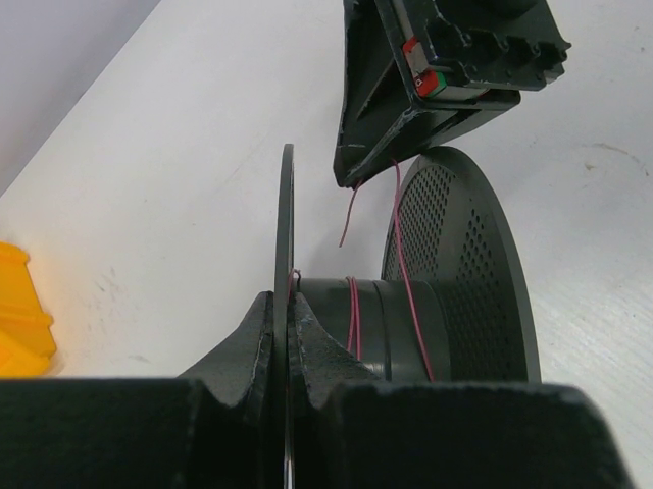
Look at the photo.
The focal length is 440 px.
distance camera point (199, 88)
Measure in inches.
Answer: It's 17.1 in away.
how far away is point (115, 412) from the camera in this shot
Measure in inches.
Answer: Depth: 1.2 in.
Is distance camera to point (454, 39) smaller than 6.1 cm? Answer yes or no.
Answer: No.
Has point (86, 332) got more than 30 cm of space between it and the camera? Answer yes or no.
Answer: Yes.
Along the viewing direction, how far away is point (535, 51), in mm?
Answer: The camera is 164 mm from point (535, 51).
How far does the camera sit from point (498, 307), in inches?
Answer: About 5.1 in.
